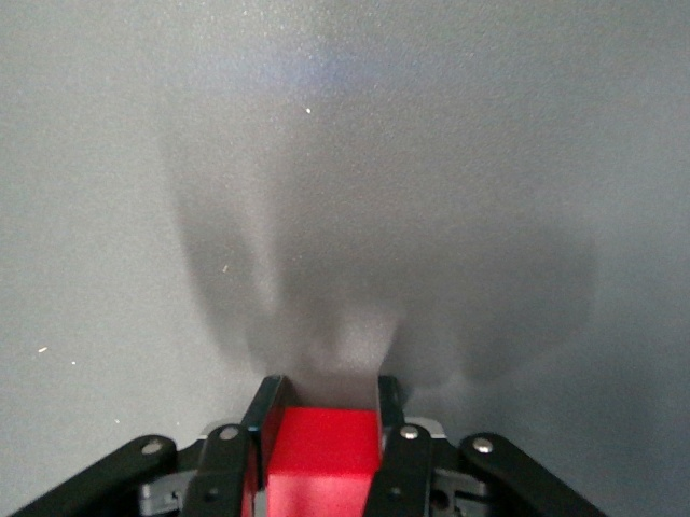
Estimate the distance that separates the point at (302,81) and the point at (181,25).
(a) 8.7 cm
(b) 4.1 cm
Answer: (b)
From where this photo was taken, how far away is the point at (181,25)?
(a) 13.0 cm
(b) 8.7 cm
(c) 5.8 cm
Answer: (a)
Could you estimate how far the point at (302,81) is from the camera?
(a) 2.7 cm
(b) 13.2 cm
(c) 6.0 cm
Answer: (b)
